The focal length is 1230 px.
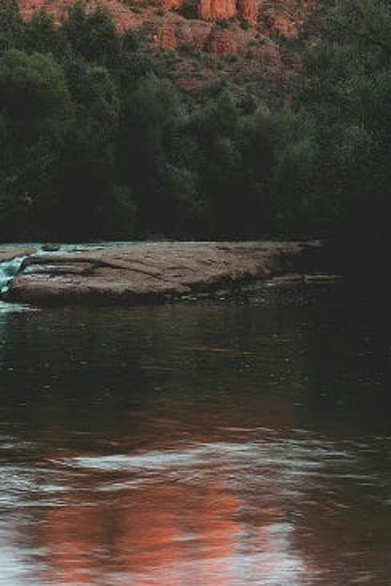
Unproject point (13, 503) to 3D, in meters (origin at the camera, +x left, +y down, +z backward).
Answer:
(1.70, 1.97, -11.91)

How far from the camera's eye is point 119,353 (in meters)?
23.3

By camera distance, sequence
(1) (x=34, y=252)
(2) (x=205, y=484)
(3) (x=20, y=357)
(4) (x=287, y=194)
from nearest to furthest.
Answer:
1. (2) (x=205, y=484)
2. (3) (x=20, y=357)
3. (1) (x=34, y=252)
4. (4) (x=287, y=194)

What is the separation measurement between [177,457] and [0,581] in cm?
496

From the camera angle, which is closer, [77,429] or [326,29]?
[77,429]

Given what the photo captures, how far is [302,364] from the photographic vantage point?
870 inches

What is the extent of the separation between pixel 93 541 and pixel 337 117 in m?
44.5

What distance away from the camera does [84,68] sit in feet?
218

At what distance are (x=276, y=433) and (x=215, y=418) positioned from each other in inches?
50.0

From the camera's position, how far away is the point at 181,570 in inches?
379

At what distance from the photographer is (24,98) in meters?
56.8

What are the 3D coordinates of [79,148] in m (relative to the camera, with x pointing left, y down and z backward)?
(5.75, -7.17, -60.81)

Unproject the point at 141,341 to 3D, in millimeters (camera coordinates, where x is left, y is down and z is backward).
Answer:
(1075, 975, -25034)

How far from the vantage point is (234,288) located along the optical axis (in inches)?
1502

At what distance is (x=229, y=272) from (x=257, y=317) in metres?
8.04

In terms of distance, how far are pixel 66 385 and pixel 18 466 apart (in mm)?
5933

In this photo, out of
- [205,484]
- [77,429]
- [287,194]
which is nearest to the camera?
[205,484]

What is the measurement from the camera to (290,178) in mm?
64720

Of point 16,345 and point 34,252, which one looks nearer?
point 16,345

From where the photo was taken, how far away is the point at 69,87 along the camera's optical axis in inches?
2573

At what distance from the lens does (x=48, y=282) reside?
109ft

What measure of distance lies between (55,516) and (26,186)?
45122 millimetres

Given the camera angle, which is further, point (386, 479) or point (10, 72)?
point (10, 72)
